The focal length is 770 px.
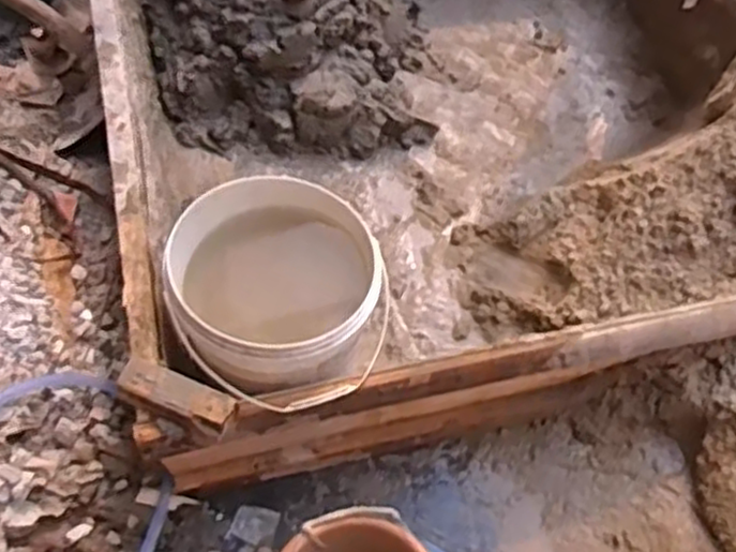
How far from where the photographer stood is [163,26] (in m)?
1.658

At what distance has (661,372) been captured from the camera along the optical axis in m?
1.296

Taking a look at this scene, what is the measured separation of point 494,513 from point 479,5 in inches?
46.26

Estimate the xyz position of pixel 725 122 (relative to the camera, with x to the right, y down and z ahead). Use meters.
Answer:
(0.620, -0.262, 1.334)

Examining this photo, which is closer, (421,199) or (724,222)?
(724,222)

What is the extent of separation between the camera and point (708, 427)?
1.259 metres

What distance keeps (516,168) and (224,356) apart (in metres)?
0.841

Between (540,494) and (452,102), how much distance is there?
0.871 metres

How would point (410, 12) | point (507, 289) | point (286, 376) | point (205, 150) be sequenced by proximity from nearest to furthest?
point (286, 376), point (507, 289), point (205, 150), point (410, 12)

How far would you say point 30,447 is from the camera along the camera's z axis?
4.006 ft

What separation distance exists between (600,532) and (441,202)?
713 millimetres

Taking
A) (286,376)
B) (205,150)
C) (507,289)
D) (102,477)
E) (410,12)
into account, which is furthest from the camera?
(410,12)

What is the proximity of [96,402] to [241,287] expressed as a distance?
1.027 ft

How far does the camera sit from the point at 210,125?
1646 mm

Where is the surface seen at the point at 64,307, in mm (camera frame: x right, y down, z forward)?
(-515, 58, 1369)

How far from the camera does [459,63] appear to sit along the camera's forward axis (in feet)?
5.855

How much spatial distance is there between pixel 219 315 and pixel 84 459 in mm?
312

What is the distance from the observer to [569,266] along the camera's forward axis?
144.6 centimetres

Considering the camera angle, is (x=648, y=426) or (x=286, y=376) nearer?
(x=286, y=376)

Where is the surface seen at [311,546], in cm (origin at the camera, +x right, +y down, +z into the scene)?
(-8.3, 39.7, 110.9)

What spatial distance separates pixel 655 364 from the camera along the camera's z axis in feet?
4.271

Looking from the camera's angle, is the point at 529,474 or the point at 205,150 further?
the point at 205,150

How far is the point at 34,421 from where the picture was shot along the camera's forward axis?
4.064ft
